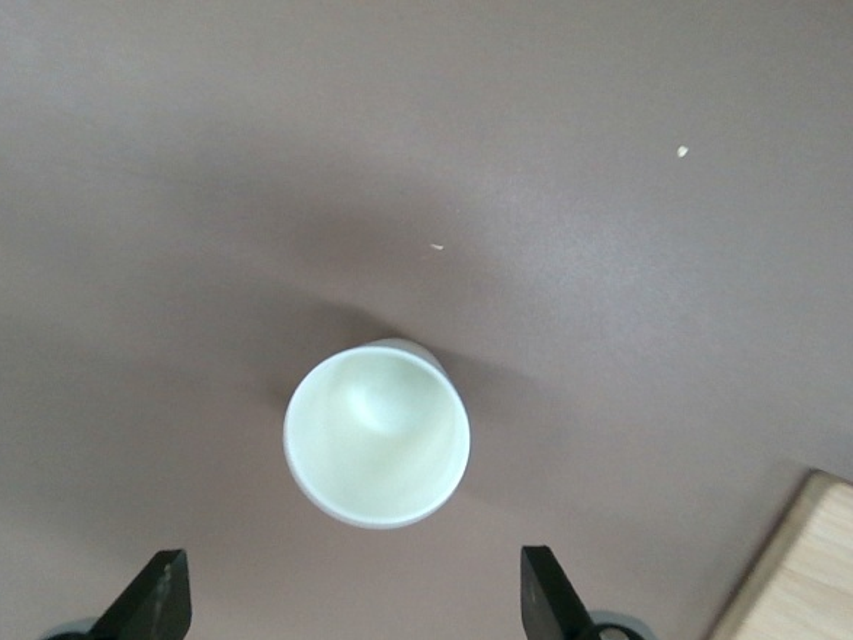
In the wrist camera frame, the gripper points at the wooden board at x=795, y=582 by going down.
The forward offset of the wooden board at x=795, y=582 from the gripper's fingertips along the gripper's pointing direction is 5 in.
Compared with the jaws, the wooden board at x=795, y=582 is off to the right.
